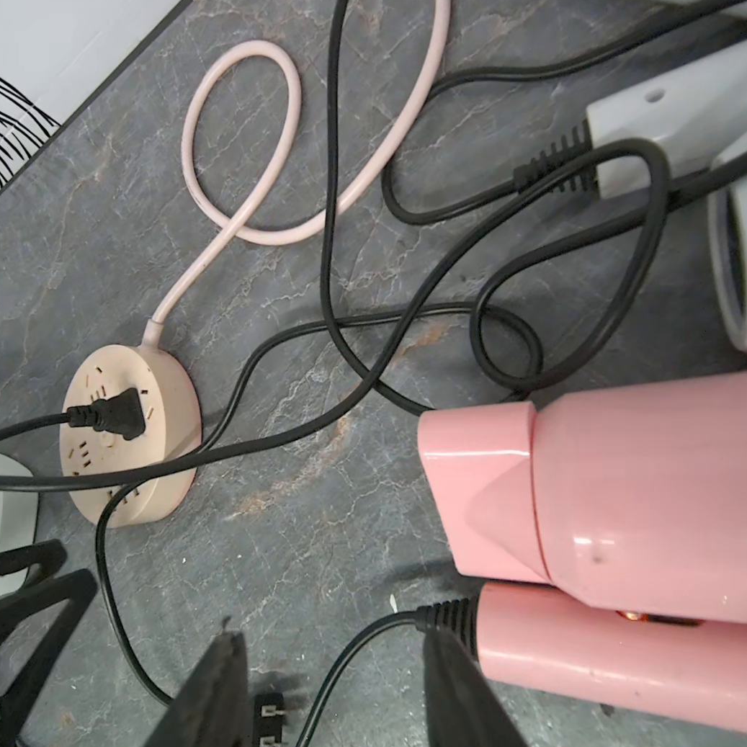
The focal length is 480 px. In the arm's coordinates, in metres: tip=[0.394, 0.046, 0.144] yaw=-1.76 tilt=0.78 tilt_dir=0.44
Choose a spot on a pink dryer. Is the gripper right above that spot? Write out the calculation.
Pink dryer: at (705, 505)
Spot straight below the gripper: (474, 559)
Offset right in the image ≈ 0.069 m
Offset up in the image ≈ 0.026 m
Image right, in the arm's axes = (cos(yaw), sin(yaw)) = (cos(-1.76), sin(-1.76)) = (-0.188, -0.982)
Image up, in the arm's axes = (-sin(yaw), cos(yaw)) = (0.982, -0.188)
Move = offset right × image right + offset up × image up = 0.069 × (-0.188, -0.982) + 0.026 × (0.982, -0.188) = (0.013, -0.073) m
New position = tip + move = (0.394, 0.046) + (0.013, -0.073) = (0.407, -0.027) m
Length of the move = √(0.013² + (-0.073)²) = 0.074 m
Lined up (within 0.02 m)? 0.074 ≥ 0.02, so no
